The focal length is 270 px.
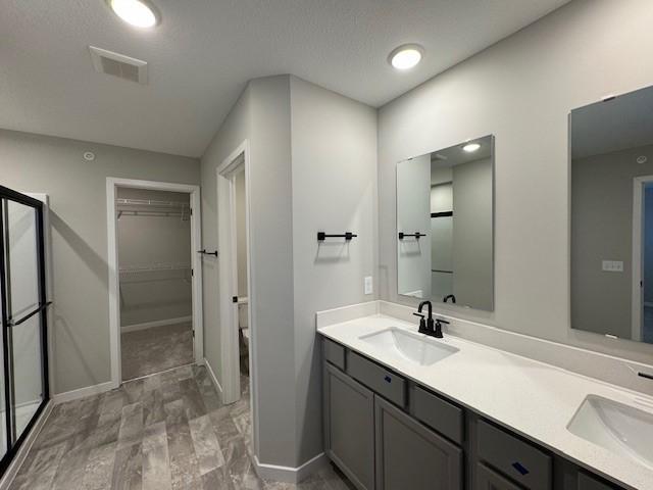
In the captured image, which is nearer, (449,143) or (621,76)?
(621,76)

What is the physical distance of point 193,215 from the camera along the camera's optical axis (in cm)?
321

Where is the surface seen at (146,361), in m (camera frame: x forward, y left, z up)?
(3.37, 2.28, -1.48)

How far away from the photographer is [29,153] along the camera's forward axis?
243 cm

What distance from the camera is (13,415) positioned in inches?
73.5

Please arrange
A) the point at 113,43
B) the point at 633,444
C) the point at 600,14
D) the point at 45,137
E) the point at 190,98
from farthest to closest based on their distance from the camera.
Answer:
1. the point at 45,137
2. the point at 190,98
3. the point at 113,43
4. the point at 600,14
5. the point at 633,444

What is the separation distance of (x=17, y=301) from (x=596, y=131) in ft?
12.0

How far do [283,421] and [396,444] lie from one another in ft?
2.53

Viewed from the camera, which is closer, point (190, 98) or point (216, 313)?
point (190, 98)

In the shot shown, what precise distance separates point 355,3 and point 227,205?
179 cm

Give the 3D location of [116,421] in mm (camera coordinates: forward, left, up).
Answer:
(2277, 1792, -1504)

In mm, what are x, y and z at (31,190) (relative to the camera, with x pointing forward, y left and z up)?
(2434, 2698, 499)

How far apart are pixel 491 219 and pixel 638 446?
3.27ft

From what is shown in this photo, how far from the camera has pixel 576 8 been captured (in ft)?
3.77

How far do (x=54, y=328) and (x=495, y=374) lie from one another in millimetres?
3624

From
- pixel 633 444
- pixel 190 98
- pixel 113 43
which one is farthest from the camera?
pixel 190 98

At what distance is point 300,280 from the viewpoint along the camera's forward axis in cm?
167

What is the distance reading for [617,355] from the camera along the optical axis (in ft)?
3.51

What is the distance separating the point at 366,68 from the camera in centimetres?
161

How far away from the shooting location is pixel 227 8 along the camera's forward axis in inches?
46.3

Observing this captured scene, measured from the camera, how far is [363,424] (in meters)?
1.43

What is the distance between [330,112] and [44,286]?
298 centimetres

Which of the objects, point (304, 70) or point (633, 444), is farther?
point (304, 70)
